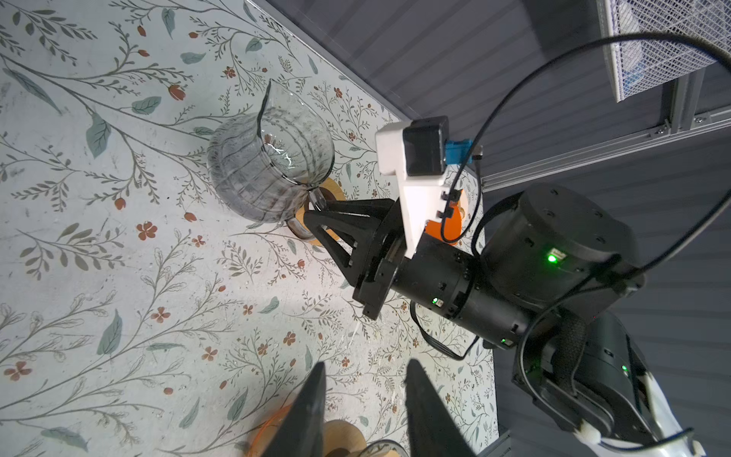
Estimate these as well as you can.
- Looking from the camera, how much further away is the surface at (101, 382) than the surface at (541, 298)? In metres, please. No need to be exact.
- approximately 0.05 meters
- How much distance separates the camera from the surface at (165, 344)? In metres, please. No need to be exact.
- approximately 0.25 meters
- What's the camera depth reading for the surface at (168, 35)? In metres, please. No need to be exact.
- approximately 0.29 meters
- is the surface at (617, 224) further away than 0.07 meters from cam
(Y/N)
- Y
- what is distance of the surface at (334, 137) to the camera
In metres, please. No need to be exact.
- approximately 0.45 meters
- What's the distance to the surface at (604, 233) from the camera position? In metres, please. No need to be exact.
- approximately 0.15 meters
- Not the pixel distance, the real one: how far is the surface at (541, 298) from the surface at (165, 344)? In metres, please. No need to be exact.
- approximately 0.33 meters
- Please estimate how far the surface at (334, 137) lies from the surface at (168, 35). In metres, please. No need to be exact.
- approximately 0.24 meters
